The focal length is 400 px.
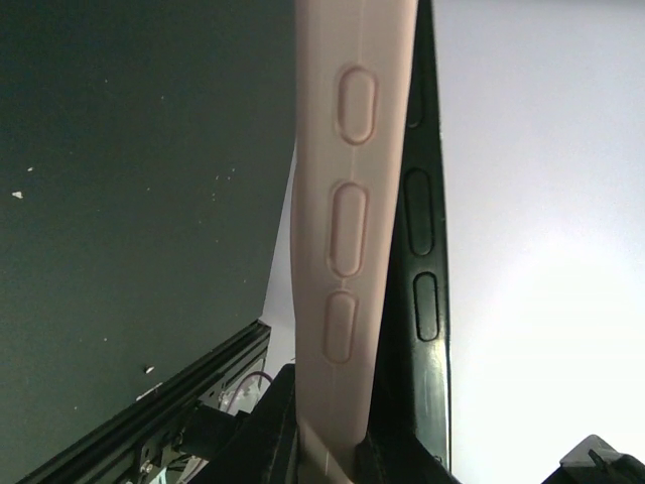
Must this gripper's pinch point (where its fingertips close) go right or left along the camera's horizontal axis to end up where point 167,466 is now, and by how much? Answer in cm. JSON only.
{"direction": "left", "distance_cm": 2.3}

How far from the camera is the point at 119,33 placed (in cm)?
28.9

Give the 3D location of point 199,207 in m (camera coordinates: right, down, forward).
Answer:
(-0.144, -0.044, 0.457)

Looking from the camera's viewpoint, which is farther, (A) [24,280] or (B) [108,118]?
(B) [108,118]

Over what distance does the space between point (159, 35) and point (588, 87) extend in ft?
2.188

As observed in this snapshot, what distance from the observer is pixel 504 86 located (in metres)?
0.678

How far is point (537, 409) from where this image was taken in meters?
0.722

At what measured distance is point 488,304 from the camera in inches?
28.43

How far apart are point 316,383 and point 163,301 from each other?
1.367ft

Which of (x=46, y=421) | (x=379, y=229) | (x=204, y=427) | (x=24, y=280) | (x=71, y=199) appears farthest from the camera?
(x=46, y=421)

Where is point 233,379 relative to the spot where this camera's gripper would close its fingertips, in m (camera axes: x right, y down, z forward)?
(-0.158, 0.200, 0.589)

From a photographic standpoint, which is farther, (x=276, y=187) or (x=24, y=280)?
(x=276, y=187)

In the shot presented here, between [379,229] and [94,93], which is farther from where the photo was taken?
[94,93]

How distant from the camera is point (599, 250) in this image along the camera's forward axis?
67.3cm

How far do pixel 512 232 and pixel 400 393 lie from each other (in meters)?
0.710

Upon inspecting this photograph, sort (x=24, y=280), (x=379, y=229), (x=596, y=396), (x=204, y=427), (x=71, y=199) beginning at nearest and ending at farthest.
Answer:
(x=379, y=229), (x=204, y=427), (x=24, y=280), (x=71, y=199), (x=596, y=396)

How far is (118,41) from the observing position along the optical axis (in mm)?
290

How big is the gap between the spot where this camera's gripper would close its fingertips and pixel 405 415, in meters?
0.031

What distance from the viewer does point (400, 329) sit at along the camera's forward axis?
6.5cm

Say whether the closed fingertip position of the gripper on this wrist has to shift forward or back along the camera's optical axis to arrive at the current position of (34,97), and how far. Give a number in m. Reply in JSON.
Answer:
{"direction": "forward", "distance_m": 0.146}

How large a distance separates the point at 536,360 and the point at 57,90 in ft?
2.587

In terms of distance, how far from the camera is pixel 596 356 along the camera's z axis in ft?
2.267

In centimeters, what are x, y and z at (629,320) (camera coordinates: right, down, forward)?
(52.7, 12.9, 67.4)

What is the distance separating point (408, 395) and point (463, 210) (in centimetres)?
69.4

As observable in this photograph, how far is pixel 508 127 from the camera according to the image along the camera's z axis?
2.243 feet

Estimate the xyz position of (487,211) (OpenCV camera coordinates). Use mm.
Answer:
(292, -60, 706)

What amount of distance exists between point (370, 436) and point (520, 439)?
83.4cm
